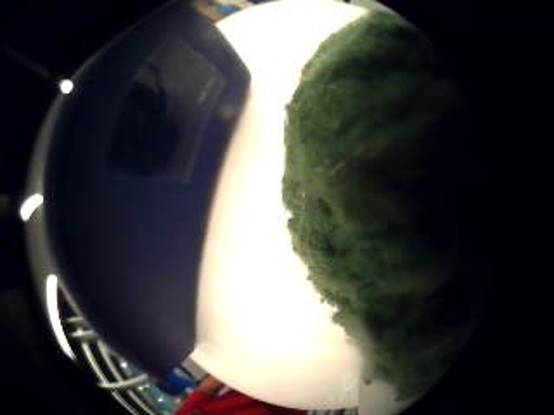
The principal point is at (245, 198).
What's the z-distance of pixel (123, 199) from the camera?
A: 0.095m B: 0.052m C: 0.028m

C

